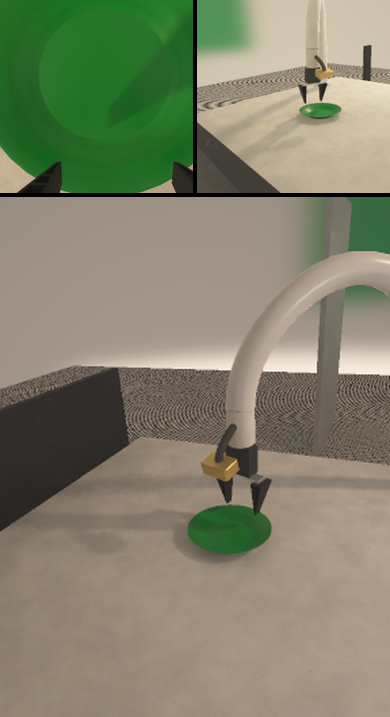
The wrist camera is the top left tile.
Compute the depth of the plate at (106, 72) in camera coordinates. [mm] 141 mm
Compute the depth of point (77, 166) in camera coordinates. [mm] 147 mm
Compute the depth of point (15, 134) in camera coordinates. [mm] 138 mm
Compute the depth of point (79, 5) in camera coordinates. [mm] 129 mm
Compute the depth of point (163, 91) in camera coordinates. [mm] 144 mm
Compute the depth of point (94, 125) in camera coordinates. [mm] 150 mm
